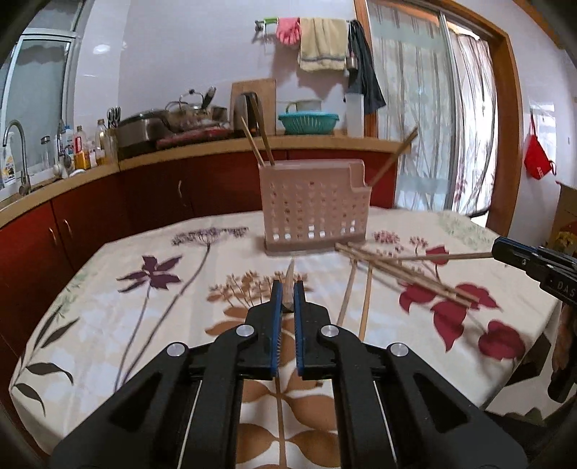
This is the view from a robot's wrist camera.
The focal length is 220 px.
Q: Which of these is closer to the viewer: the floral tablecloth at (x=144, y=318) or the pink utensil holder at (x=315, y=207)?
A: floral tablecloth
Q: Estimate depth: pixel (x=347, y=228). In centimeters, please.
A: 36.1
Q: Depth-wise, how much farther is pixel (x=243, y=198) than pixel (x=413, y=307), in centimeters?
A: 50.6
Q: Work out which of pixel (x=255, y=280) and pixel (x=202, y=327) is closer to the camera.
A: pixel (x=202, y=327)
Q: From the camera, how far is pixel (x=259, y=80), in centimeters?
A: 100.8
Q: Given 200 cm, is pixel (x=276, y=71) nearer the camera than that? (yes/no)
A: yes
